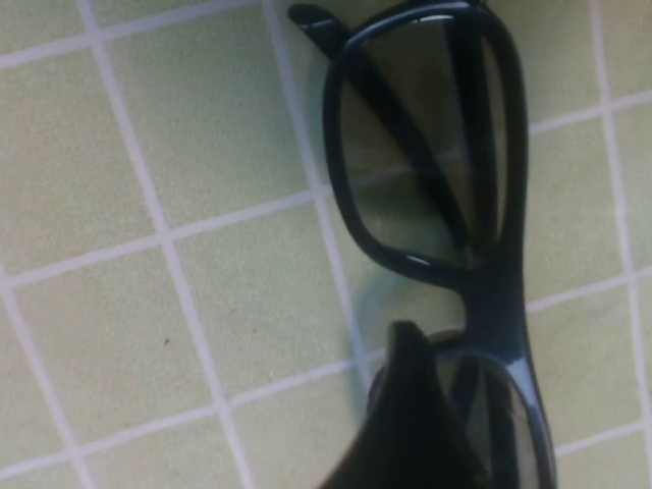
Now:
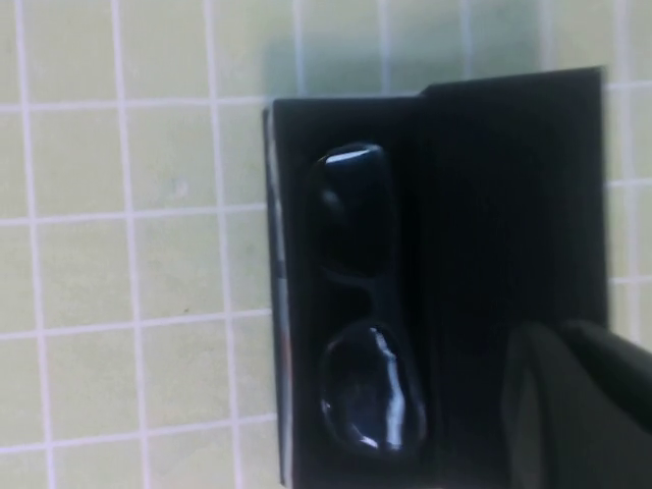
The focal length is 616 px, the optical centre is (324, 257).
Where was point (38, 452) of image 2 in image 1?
out of view
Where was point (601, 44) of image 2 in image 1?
out of view
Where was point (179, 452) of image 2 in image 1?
out of view
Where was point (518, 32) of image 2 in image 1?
out of view
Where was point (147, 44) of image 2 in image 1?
out of view
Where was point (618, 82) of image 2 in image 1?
out of view
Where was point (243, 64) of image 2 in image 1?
out of view
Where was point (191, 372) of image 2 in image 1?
out of view
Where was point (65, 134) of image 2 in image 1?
out of view
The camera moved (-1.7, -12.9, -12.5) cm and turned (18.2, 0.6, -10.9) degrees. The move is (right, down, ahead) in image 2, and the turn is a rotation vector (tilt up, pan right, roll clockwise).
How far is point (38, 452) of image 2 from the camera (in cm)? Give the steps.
Same point in image 1: out of view, so can't triangulate
Depth ~ 28.1 cm
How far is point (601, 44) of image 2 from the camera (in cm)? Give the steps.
Same point in image 1: out of view, so can't triangulate
Depth ~ 31.6 cm
